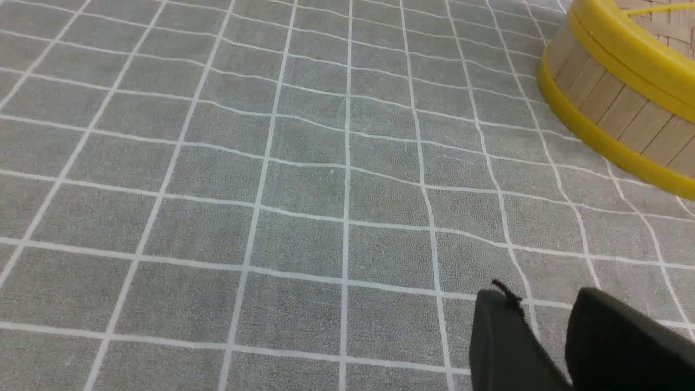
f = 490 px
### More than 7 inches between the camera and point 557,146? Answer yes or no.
yes

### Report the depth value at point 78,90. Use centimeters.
28.4 centimeters

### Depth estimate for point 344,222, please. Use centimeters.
26.3 centimeters

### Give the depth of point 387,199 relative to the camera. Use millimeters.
283 millimeters

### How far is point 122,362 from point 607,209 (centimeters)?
29.8 centimeters

